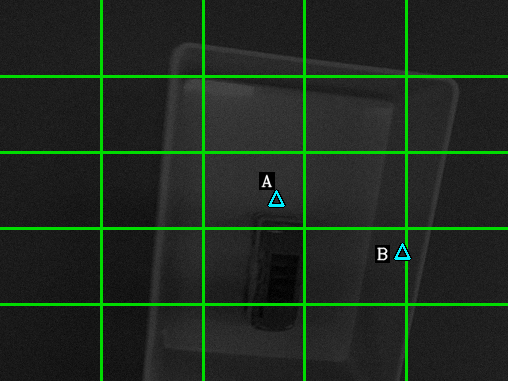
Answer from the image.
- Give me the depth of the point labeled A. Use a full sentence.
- From where the picture was taken, the point labeled A is about 501 mm away.
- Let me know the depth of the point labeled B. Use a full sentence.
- From where the picture was taken, the point labeled B is about 447 mm away.
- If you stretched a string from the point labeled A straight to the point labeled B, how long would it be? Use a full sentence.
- The segment joining the point labeled A and the point labeled B has a length of 137 mm.
